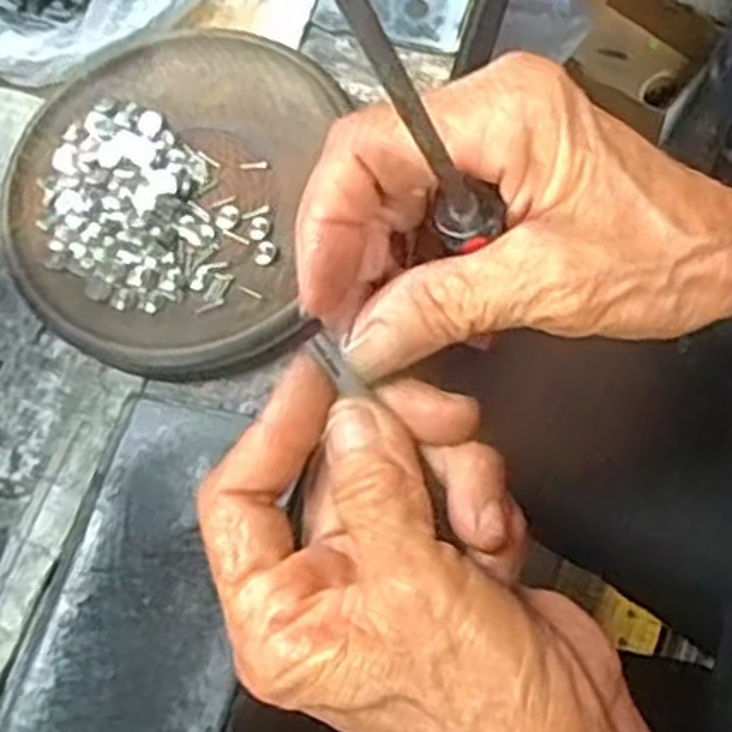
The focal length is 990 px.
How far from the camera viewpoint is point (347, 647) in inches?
8.42

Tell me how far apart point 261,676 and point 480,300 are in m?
0.097

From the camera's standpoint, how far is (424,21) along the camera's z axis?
0.341m

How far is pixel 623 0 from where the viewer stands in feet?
3.419

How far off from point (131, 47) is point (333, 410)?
0.168 m

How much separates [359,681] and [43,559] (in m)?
0.128

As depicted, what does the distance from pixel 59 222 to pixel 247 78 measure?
0.076 metres

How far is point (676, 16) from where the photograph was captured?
1028 millimetres

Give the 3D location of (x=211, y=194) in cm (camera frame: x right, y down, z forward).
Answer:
(-4.8, -5.5, 32.8)

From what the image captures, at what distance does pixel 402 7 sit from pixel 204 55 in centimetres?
6.9

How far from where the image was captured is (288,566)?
23.0 cm

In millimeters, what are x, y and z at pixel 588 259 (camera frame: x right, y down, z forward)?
(51, -24, 219)

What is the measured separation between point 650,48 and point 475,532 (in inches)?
38.23

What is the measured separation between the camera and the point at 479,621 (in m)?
0.203

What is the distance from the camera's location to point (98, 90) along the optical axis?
0.341 meters

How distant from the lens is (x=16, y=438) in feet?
1.037

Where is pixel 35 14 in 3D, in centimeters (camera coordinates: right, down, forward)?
(-10.9, -11.9, 35.6)

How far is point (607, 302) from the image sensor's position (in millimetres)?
222
